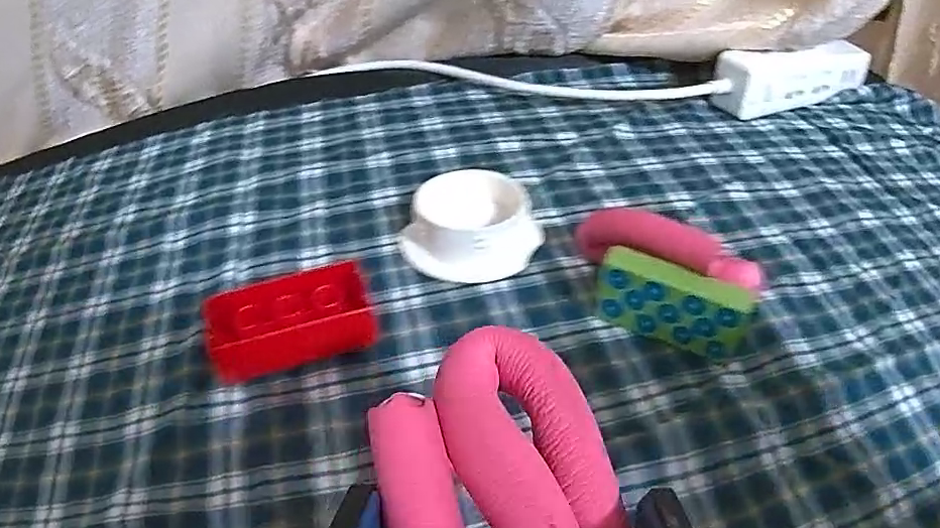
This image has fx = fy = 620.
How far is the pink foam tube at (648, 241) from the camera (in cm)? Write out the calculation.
Actual size ≈ 7.4 cm
Edges: (577, 228), (745, 259)
Size in the image = sqrt((745 - 577)^2 + (259 - 228)^2) = 171 px
Depth = focal length * actual size / size in the image = 620 * 7.4 / 171 = 26.8 cm
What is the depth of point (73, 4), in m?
0.305
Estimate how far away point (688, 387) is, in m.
0.232
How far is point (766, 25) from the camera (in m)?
0.375
